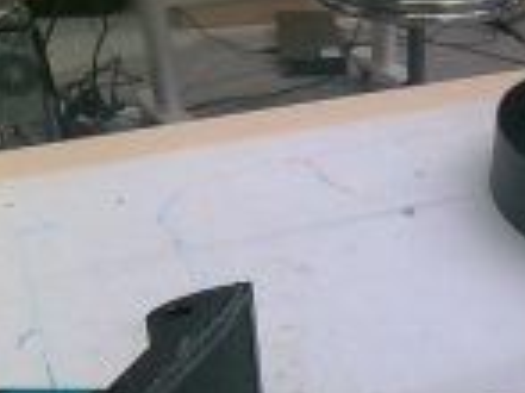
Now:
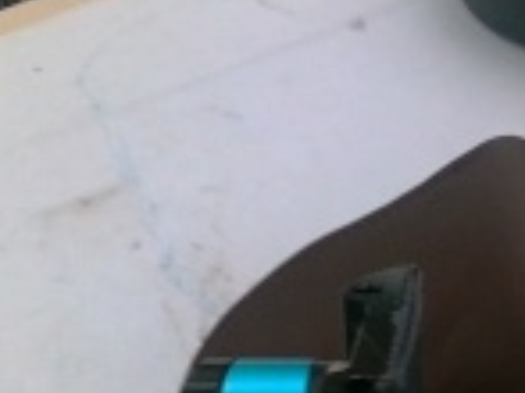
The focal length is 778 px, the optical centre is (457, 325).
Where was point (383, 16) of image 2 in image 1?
[430, 207]
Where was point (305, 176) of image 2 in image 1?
[372, 330]
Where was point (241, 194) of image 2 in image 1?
[316, 336]
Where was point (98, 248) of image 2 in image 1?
hidden
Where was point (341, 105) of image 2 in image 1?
[399, 275]
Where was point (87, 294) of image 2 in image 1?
out of view
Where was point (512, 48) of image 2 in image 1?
out of view
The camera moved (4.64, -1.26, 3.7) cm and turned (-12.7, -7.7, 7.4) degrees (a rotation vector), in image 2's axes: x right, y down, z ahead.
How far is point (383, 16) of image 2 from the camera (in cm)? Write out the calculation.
In image 1: (430, 207)
Lens distortion: small
Corrected for the turn = (430, 207) rotated by (12.7, 7.7, -7.4) degrees = (509, 19)
Shift in x = 509 - 383 = 126 px
Pixels from centre = 509 - 457 = 52 px
Depth = (focal length × move right - pixels from centre × move ahead) / shift = (778 × 4.64 - 52 × 3.7) / 126 = (3609.92 - 192.4) / 126 = 3417.52 / 126 = 27.1 cm
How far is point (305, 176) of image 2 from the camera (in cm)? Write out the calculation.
In image 1: (372, 330)
Lens distortion: small
Corrected for the turn = (372, 330) rotated by (12.7, 7.7, -7.4) degrees = (466, 160)
Shift in x = 466 - 305 = 161 px
Pixels from centre = 466 - 457 = 9 px
Depth = (focal length × move right - pixels from centre × move ahead) / shift = (778 × 4.64 - 9 × 3.7) / 161 = (3609.92 - 33.3) / 161 = 3576.62 / 161 = 22.2 cm
